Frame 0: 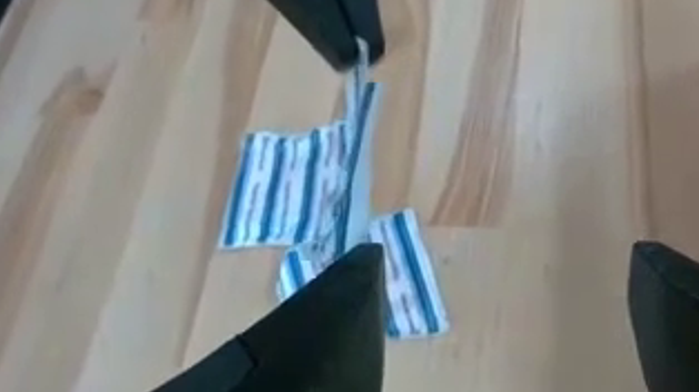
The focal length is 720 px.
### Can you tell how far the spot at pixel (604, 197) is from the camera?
around 27.9 cm

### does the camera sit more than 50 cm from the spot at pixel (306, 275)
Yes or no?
no

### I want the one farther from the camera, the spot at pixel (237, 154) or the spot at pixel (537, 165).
the spot at pixel (237, 154)

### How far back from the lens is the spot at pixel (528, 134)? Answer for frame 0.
around 30.4 cm

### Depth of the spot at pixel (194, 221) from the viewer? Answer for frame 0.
around 34.3 cm

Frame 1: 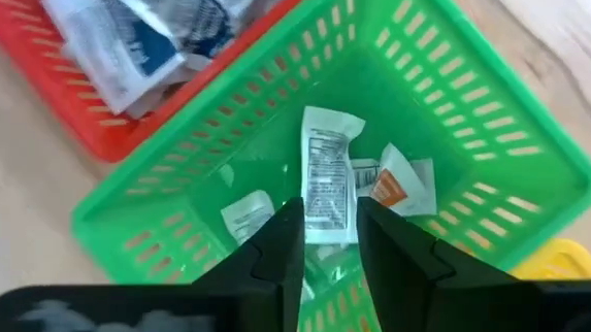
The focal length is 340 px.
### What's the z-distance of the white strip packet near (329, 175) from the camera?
around 15.6 cm

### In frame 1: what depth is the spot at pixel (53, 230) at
around 18.7 cm

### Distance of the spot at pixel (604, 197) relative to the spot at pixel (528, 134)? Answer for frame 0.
around 4.4 cm

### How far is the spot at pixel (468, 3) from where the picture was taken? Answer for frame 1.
around 16.1 cm

